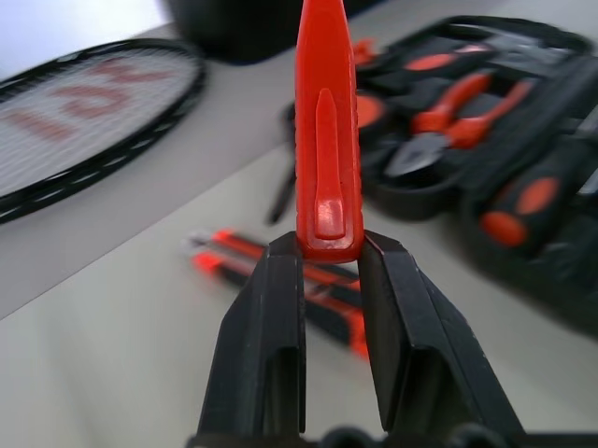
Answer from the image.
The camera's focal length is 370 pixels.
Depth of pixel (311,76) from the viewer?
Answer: It's 4.1 inches away.
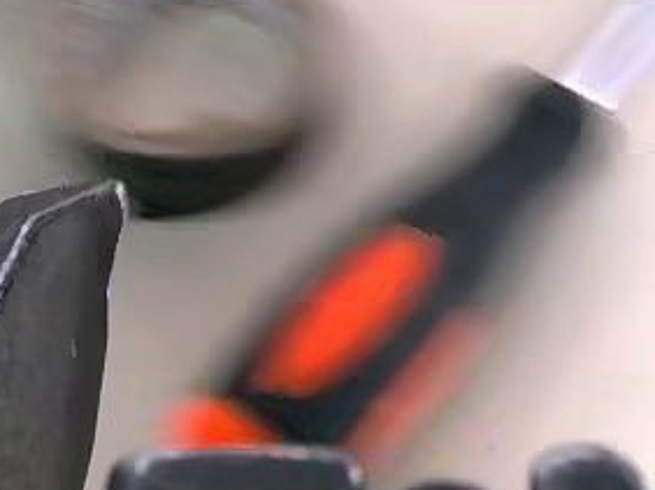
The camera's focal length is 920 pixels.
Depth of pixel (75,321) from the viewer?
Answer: It's 3.4 inches away.
